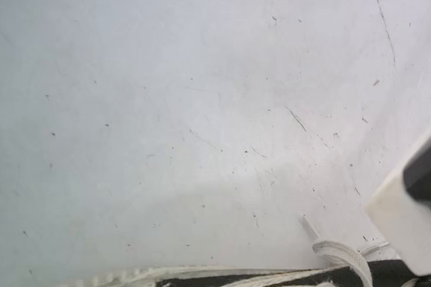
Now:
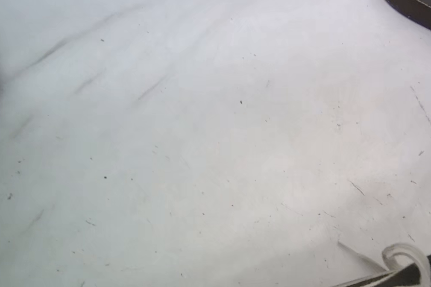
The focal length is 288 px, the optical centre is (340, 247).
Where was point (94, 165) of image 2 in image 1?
out of view
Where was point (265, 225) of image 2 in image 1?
[165, 161]
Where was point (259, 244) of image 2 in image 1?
[158, 189]
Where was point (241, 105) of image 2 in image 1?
out of view
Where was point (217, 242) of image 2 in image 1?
[83, 182]
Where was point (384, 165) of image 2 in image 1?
[333, 92]
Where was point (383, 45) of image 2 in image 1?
out of view
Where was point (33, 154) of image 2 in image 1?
out of view
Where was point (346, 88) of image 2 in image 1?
out of view
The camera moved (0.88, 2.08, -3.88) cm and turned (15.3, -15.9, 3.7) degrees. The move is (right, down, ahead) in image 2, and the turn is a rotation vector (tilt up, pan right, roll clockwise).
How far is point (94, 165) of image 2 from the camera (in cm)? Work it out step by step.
Same point in image 1: out of view, so can't triangulate
Depth ≈ 18.9 cm
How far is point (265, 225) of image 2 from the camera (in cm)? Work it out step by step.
Same point in image 1: (165, 161)
Lens distortion: small, but non-square pixels can throw off triangulation
Depth ≈ 20.4 cm
